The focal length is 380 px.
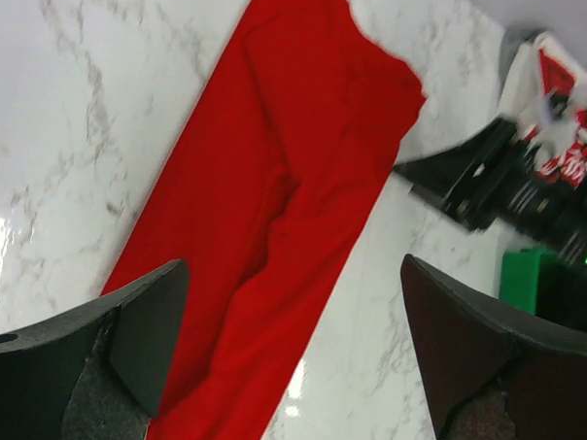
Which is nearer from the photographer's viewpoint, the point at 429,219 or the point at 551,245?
the point at 551,245

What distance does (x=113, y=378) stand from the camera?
0.088 metres

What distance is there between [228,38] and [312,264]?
0.841 feet

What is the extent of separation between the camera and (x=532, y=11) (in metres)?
0.594

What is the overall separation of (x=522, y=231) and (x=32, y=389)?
0.393m

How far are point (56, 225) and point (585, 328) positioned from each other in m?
0.775

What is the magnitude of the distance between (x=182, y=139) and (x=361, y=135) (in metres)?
0.219

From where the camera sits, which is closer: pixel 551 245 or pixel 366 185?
pixel 551 245

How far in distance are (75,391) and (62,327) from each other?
14 millimetres

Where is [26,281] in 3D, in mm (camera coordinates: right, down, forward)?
(-213, 49, 303)

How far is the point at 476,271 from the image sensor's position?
60.7cm

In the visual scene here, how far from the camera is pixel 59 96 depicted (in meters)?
0.312

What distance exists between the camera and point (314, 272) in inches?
17.21

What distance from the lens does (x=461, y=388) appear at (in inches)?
3.70

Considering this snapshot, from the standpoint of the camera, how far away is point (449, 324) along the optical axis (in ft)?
0.331

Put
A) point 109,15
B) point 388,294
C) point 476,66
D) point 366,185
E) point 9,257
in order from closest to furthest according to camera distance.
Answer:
point 9,257 < point 109,15 < point 366,185 < point 388,294 < point 476,66

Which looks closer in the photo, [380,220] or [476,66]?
[380,220]

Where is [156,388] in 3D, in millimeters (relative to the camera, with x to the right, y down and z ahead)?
(-42, 51, 116)

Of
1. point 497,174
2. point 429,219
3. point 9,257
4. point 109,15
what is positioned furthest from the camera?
point 429,219

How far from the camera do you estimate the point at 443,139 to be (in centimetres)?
56.1

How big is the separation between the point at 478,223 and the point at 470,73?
1.042 feet

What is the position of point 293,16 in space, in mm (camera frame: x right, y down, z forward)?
(0, -227, 420)

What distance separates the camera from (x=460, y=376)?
95mm
